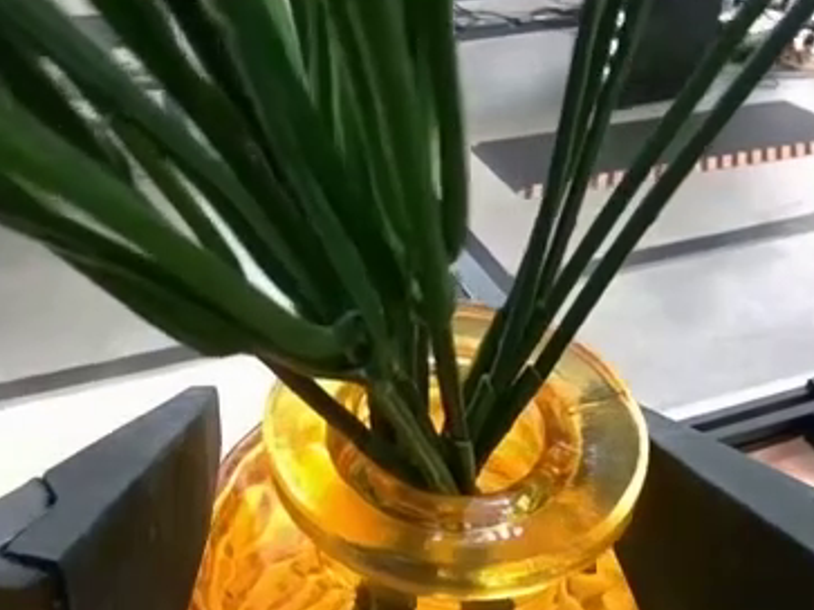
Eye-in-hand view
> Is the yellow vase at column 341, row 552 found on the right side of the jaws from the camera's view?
nope
